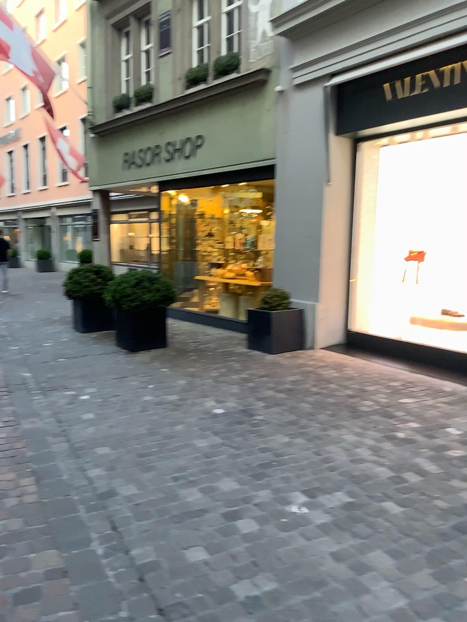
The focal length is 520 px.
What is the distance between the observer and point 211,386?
470 cm

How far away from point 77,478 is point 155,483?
44 cm

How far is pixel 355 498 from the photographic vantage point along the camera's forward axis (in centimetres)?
268

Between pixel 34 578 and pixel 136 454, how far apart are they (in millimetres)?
1225

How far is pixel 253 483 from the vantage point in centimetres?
285

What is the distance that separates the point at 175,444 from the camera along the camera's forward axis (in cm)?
339

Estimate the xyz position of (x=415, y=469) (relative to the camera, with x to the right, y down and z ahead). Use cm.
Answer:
(107, 96, 301)

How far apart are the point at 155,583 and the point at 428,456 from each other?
6.22 feet

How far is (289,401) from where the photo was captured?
4309mm

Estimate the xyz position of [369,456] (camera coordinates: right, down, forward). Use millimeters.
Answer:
(845, 941, 3193)

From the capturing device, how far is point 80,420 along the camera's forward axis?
3846 millimetres

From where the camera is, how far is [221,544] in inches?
89.4

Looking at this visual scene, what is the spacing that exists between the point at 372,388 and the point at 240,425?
1414mm

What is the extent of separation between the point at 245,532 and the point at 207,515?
24 cm

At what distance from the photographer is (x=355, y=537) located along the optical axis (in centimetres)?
232

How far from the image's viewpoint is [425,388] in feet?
14.9

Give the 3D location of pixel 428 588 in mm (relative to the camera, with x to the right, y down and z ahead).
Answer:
(746, 1084, 1979)
